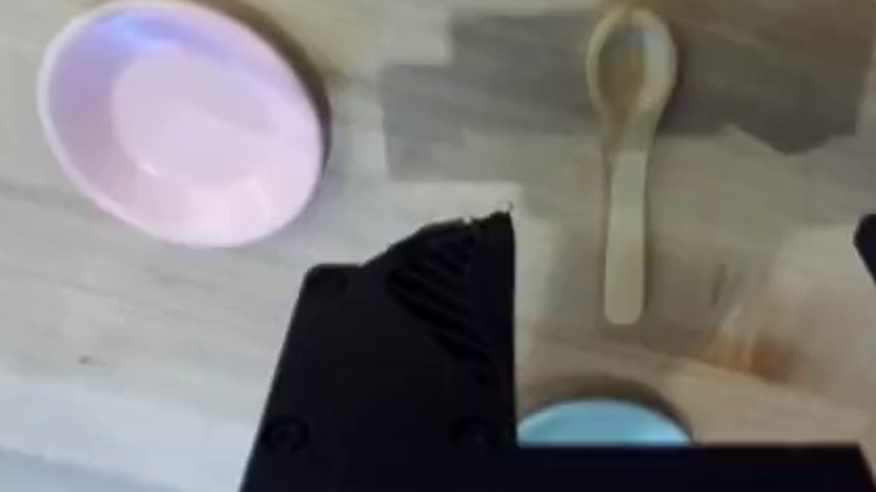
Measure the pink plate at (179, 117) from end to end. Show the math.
Physical span ≈ 7.9 cm
Opposite edges: (78, 19), (284, 225)
Span in pixels = sqrt((284 - 78)^2 + (225 - 19)^2) = 291 px
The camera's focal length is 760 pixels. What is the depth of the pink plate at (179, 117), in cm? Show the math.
Depth = focal length * physical span / span in pixels = 760 * 7.9 / 291 = 20.6 cm
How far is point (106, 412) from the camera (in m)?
0.296
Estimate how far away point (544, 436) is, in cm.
28.7
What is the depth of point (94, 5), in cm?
20.9
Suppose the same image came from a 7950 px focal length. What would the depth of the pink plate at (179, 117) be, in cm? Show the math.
Depth = focal length * physical span / span in pixels = 7950 * 7.9 / 291 = 215.8 cm
